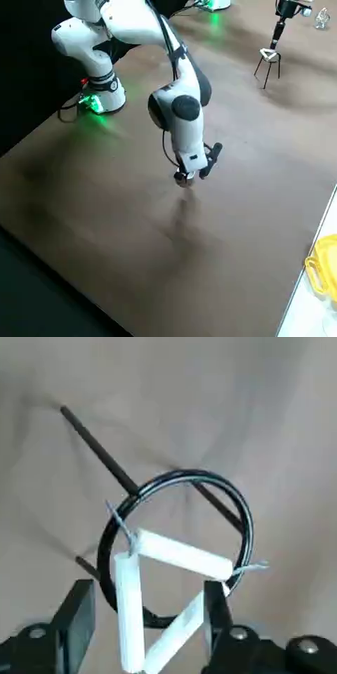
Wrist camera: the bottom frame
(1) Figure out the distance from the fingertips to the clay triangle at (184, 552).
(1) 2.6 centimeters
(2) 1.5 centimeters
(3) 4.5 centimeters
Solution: 1
